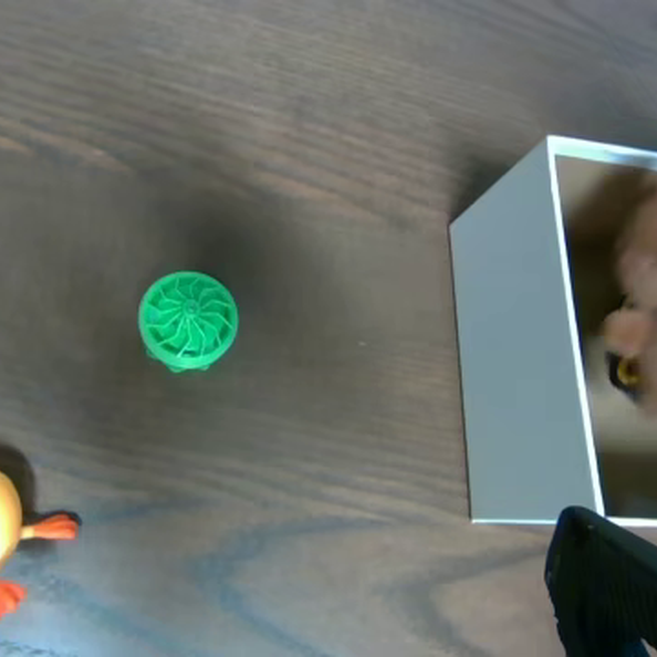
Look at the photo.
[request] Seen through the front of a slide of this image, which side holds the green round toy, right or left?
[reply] left
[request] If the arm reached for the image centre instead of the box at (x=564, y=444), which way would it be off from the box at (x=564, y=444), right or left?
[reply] left
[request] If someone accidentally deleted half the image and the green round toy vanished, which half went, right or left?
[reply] left
